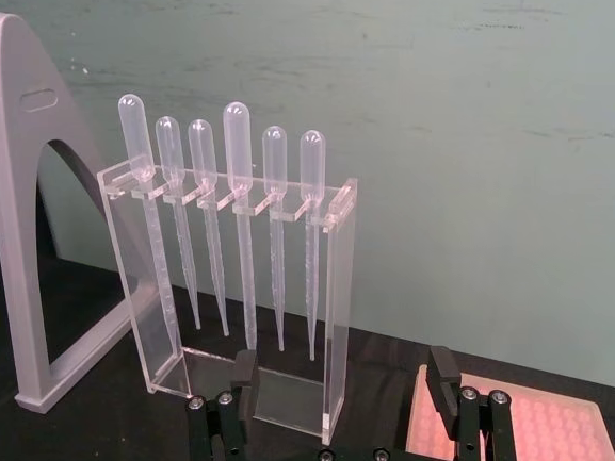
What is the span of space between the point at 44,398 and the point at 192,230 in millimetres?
522

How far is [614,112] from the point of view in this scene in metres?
0.48

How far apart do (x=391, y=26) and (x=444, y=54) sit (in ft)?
0.25

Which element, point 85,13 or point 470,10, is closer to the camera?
point 470,10

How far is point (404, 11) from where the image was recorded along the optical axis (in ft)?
1.66

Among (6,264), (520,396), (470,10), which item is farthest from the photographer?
(470,10)

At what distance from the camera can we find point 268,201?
0.782 feet

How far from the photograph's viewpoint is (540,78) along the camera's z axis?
491 mm

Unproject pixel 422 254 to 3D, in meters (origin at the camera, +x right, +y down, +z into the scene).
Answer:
(0.180, 0.038, 0.656)

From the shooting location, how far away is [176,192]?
255mm

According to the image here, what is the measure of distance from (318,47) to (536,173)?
0.34m

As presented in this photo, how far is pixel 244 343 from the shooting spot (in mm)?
387

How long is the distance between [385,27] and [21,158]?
43.2 cm

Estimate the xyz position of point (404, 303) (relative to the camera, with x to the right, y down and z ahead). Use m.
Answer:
(0.165, 0.125, 0.713)

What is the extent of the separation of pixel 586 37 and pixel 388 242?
1.190ft

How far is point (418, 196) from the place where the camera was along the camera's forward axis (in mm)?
613

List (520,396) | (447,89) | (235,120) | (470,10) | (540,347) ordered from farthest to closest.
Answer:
(540,347)
(447,89)
(470,10)
(520,396)
(235,120)

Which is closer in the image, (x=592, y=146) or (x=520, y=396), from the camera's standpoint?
(x=520, y=396)

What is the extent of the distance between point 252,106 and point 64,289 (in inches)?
14.35

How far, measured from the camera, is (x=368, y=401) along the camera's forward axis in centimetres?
32.9

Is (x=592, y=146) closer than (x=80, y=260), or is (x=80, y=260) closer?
(x=592, y=146)

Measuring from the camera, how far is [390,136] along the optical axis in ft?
1.92

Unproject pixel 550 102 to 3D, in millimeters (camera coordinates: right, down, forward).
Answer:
(295, -155, 500)
